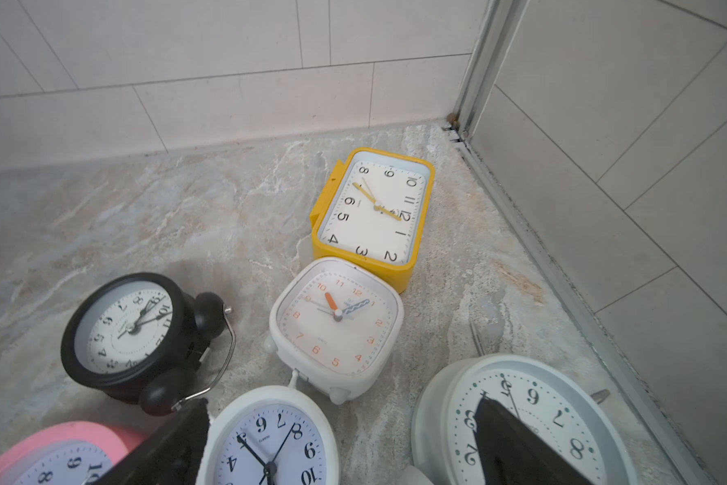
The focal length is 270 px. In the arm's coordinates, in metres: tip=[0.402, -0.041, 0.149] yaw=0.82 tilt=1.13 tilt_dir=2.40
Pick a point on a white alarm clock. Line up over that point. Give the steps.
White alarm clock: pixel (335, 317)
Where the gripper would land: (346, 447)
Error right in the picture ≈ -0.009 m
Error up in the picture ≈ 0.076 m
Picture right, in the arm's axes = (cos(yaw), sin(yaw)) = (cos(0.82), sin(0.82)) = (0.682, 0.731)
Picture up, in the arm's axes = (-sin(yaw), cos(yaw)) = (-0.731, 0.682)
Move = error right * picture right + error up * picture up = -0.009 * (0.682, 0.731) + 0.076 * (-0.731, 0.682) = (-0.062, 0.045) m
New position = tip + move = (0.402, -0.041) + (-0.062, 0.045) = (0.340, 0.004) m
Length of the move = sqrt((-0.062)^2 + 0.045^2) = 0.077 m
Already lined up (within 0.02 m)? 0.077 >= 0.02, so no
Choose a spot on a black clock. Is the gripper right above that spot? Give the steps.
Black clock: pixel (140, 331)
Where the gripper would land: (346, 447)
Error right in the picture ≈ -0.151 m
Error up in the picture ≈ 0.062 m
Picture right, in the arm's axes = (cos(yaw), sin(yaw)) = (cos(0.82), sin(0.82)) = (0.682, 0.731)
Picture up, in the arm's axes = (-sin(yaw), cos(yaw)) = (-0.731, 0.682)
Move = error right * picture right + error up * picture up = -0.151 * (0.682, 0.731) + 0.062 * (-0.731, 0.682) = (-0.148, -0.068) m
New position = tip + move = (0.402, -0.041) + (-0.148, -0.068) = (0.254, -0.109) m
Length of the move = sqrt((-0.148)^2 + (-0.068)^2) = 0.163 m
Lined up (within 0.02 m)? 0.163 >= 0.02, so no
